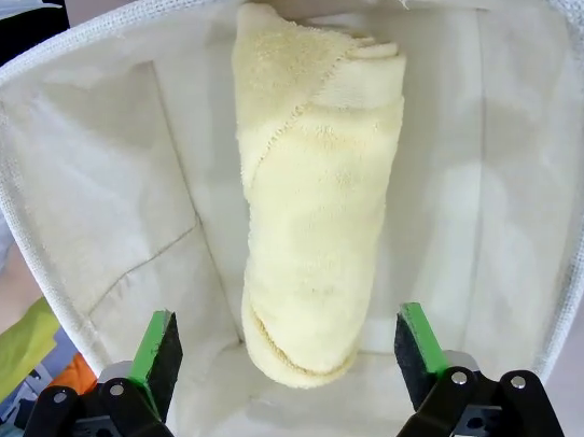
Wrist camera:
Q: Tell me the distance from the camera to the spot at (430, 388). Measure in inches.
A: 4.0
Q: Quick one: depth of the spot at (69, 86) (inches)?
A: 6.5
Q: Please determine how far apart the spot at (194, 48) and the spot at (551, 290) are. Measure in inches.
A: 8.7
